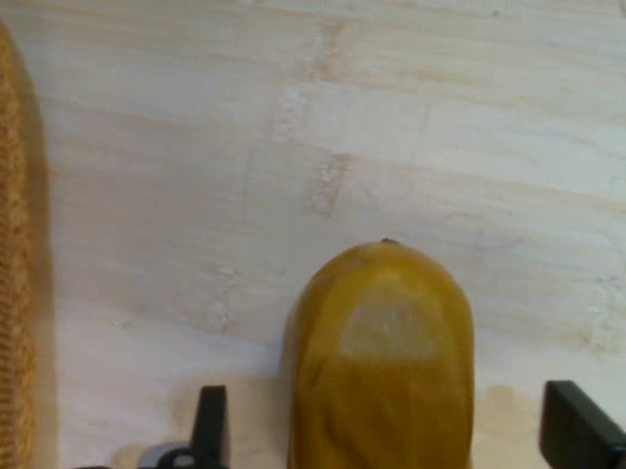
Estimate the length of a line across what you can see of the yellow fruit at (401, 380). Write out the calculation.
Actual span: about 4.7 cm
Edge pixels: (293, 384), (472, 378)
Apparent span = sqrt((472 - 293)^2 + (384 - 378)^2) = 179 px
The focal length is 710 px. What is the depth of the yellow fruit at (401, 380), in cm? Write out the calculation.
Distance from the camera = focal length * actual span / apparent span = 710 * 4.7 / 179 = 18.6 cm
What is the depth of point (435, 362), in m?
0.184
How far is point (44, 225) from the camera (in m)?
0.266
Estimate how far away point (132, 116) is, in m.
0.266
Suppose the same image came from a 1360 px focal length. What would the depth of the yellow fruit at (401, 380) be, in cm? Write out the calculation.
Distance from the camera = focal length * actual span / apparent span = 1360 * 4.7 / 179 = 35.7 cm
